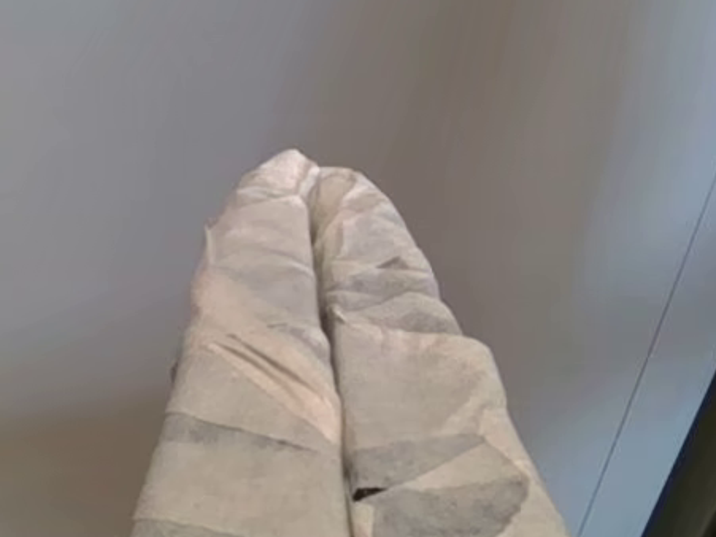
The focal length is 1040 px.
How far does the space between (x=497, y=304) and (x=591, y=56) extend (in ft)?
0.491

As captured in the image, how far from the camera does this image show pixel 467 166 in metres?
0.482

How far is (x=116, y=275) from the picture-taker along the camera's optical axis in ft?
1.407

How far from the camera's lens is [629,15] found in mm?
462

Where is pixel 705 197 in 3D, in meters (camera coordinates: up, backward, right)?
(0.038, -0.584, 0.182)

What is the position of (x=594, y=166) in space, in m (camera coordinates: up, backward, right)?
(0.050, -0.523, 0.111)

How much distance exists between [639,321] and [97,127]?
0.379 meters

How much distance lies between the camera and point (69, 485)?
509mm

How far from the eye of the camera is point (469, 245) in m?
0.521

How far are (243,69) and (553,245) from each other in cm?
22.4

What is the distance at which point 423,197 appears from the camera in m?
0.482

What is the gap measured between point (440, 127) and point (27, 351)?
0.667 feet

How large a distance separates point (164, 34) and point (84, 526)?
0.293 metres

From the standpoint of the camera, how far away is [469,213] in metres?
0.505

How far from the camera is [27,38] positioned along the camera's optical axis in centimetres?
33.9

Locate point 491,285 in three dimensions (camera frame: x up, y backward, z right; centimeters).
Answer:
(-0.8, -55.1, 6.6)

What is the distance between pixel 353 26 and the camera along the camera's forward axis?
15.73 inches

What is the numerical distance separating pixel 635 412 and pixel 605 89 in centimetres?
29.8
